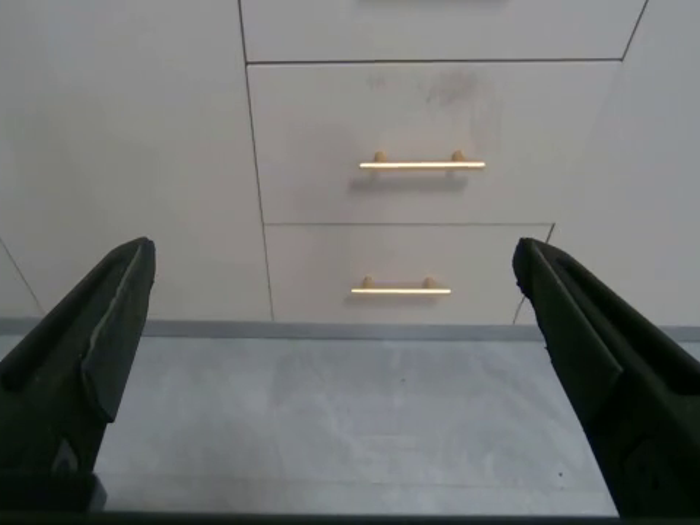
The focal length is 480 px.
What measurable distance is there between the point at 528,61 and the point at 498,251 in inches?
11.71

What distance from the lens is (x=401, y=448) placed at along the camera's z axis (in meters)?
0.778

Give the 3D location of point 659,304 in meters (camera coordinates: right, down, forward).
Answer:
(0.547, 0.074, 0.900)

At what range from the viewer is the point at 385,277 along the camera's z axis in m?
0.794

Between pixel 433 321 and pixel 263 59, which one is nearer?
pixel 263 59

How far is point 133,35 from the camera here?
19.68 inches

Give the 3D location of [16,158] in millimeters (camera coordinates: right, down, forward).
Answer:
(-448, -140, 594)

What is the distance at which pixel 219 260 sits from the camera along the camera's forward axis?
74.2 cm

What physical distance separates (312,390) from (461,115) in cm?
50.3

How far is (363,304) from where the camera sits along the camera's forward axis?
83.7cm

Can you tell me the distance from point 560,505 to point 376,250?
1.556 ft

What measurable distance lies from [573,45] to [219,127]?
420 mm

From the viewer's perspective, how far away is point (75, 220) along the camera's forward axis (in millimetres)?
674

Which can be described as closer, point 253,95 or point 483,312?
point 253,95

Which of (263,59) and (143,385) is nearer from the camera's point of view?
(263,59)

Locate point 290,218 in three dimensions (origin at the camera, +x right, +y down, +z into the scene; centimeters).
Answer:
(-8.8, -6.5, 69.0)

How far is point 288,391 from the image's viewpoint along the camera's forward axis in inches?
32.38

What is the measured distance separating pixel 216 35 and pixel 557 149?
0.450m

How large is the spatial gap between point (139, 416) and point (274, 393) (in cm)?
23.2

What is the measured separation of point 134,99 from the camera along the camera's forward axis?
55.1 centimetres

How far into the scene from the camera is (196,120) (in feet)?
1.883
